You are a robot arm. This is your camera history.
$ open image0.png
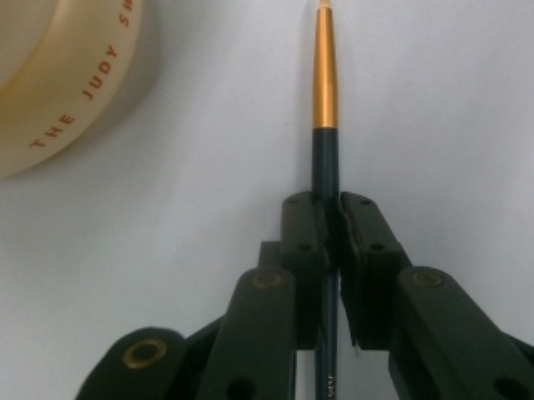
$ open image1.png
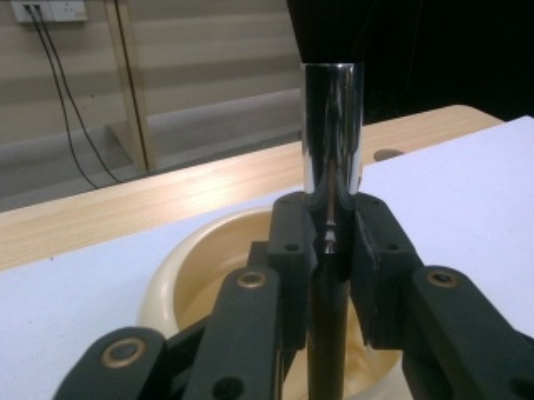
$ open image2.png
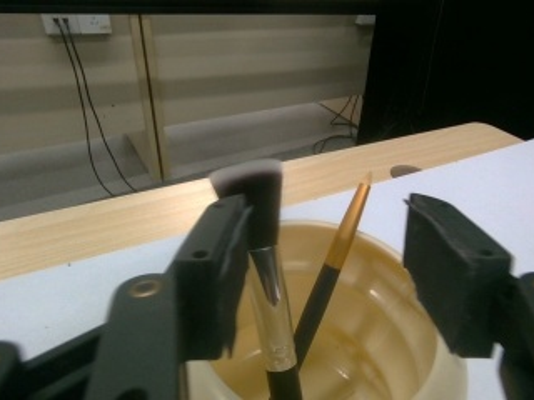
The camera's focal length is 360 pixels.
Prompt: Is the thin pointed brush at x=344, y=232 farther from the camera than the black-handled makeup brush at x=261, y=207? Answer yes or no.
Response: Yes

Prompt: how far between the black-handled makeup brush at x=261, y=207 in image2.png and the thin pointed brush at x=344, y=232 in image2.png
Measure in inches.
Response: 1.9

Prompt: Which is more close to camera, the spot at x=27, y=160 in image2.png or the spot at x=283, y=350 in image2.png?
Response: spot at x=283, y=350 in image2.png

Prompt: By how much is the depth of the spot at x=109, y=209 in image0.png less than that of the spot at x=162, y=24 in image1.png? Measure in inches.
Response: 44.6

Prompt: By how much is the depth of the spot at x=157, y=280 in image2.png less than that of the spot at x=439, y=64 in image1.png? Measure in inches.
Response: 44.3

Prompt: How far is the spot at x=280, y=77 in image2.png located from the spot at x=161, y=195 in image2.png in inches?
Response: 51.6

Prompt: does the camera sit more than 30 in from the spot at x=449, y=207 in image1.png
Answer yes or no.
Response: No

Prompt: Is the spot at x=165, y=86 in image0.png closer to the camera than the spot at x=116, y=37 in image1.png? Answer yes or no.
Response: Yes

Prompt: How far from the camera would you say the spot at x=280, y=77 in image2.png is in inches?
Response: 61.1

